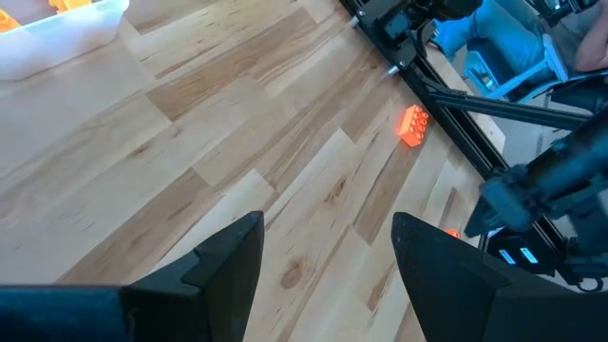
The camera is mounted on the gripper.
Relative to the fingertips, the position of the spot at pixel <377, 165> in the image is higher.
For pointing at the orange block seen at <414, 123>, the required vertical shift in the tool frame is down.
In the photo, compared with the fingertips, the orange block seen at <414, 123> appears higher.
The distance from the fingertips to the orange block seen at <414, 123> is 41.9 centimeters.
